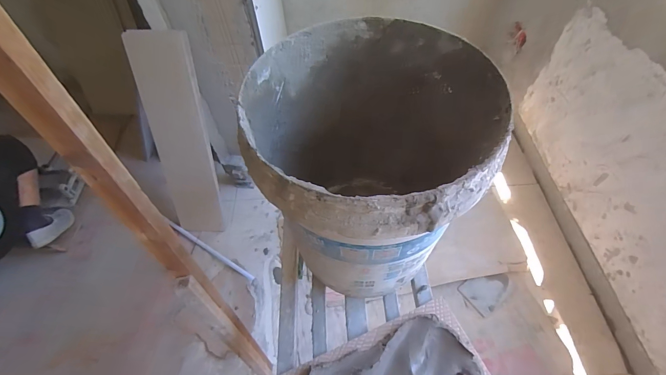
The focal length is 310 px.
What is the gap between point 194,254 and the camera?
1.304m

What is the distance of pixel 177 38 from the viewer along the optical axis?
1048 millimetres

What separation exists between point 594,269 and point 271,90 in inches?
53.09

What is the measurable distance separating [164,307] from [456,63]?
4.127 feet

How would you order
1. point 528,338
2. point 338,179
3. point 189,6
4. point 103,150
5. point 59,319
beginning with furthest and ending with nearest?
point 59,319 > point 528,338 > point 189,6 > point 338,179 > point 103,150

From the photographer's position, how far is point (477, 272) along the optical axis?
1.198 meters

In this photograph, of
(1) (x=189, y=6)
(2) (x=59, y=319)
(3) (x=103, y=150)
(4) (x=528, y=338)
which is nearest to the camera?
(3) (x=103, y=150)

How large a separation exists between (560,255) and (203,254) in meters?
1.498

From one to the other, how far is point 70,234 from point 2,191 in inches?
10.76

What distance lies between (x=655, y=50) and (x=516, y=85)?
635 millimetres

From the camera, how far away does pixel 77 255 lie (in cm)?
137.9

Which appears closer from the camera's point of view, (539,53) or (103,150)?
(103,150)

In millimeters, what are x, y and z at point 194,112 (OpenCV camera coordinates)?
(-527, -284, 1206)

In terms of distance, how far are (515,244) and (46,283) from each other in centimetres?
196.3

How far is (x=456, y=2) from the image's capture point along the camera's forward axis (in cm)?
149.2

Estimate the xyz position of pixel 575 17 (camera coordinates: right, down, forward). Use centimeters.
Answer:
(87.4, -61.1, 112.6)

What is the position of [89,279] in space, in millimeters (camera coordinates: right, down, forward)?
(-1078, 409, 1402)

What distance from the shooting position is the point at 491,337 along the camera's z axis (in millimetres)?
1101

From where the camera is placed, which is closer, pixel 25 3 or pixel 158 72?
pixel 158 72

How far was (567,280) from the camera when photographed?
1.271 m

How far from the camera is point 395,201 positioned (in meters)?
0.274

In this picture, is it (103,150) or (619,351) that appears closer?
(103,150)

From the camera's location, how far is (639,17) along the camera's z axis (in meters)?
0.914
